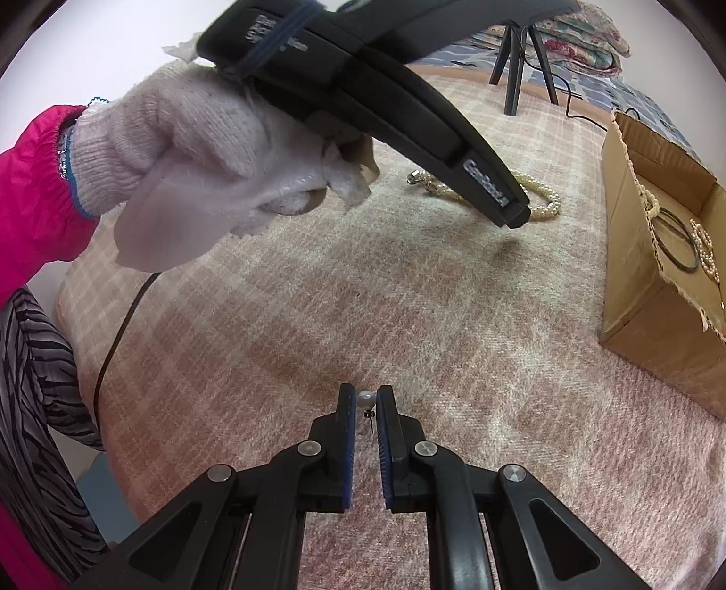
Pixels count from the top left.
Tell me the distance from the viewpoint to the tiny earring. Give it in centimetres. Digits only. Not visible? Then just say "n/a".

12.6

